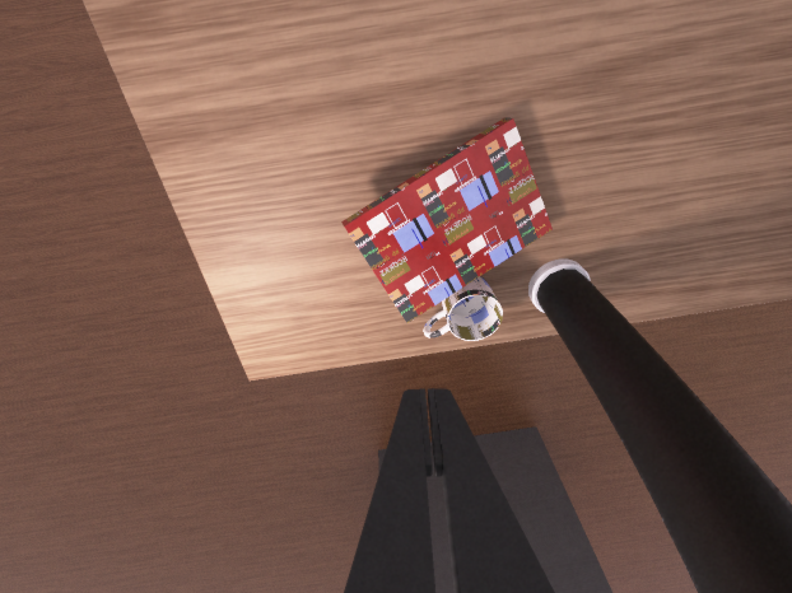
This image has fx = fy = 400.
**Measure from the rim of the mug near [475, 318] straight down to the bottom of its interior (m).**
0.064 m

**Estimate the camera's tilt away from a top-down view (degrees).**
31°

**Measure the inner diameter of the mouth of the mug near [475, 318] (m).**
0.076 m

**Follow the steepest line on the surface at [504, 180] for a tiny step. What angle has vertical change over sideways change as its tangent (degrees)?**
13°

